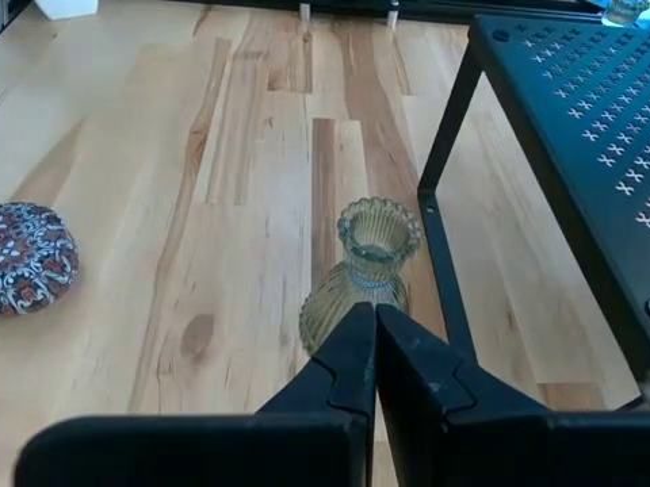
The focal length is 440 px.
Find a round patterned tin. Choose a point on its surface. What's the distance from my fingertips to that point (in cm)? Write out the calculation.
Where the fingertips would meet: pixel (382, 320), depth ≈ 10.9 cm
Round patterned tin: pixel (3, 256), depth ≈ 22.6 cm
Forward = object depth − fingertip depth = 22.6 − 10.9 = 11.7 cm
Right of the fingertips ≈ -18.6 cm
Down from the fingertips ≈ -1.3 cm
Total distance = √(forward² + right² + down²) = √(11.7² + (-18.6)² + (-1.3)²) = 22.0 cm
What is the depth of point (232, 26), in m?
0.495
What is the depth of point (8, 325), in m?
0.245
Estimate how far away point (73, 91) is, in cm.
38.9
